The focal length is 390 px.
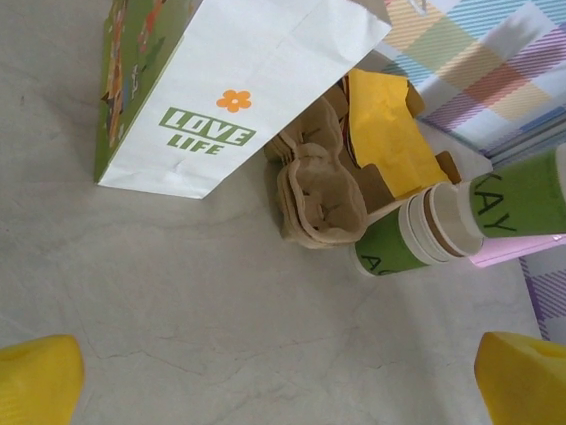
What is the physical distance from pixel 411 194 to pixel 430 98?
288mm

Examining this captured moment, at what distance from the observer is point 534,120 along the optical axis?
858 mm

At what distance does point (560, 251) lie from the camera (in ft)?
2.652

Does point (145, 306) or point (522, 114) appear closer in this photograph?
point (145, 306)

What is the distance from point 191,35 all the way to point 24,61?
0.250m

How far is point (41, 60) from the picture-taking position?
14.85 inches

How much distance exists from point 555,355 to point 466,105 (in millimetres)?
832

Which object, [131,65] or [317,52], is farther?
[131,65]

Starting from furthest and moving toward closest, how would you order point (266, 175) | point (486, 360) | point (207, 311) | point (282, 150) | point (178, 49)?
point (266, 175), point (282, 150), point (207, 311), point (178, 49), point (486, 360)

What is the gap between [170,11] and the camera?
244 mm

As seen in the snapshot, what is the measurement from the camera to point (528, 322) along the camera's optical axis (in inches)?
29.00

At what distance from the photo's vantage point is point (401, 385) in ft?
1.620

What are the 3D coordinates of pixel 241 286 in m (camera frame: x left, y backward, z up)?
(0.044, -0.414, -0.078)

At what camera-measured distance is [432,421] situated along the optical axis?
0.502 meters

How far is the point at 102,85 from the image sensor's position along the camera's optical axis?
0.405m

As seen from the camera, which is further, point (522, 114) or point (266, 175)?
point (522, 114)

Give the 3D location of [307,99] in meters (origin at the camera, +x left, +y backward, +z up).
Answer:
(-0.018, -0.290, 0.084)

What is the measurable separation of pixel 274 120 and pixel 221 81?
0.062 metres

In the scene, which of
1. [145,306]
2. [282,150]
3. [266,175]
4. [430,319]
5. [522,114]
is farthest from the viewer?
[522,114]

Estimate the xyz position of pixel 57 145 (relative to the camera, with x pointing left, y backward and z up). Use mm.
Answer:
(210, -357, 62)

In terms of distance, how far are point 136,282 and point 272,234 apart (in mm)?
168

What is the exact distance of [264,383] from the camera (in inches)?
15.31

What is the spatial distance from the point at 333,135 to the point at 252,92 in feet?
0.805
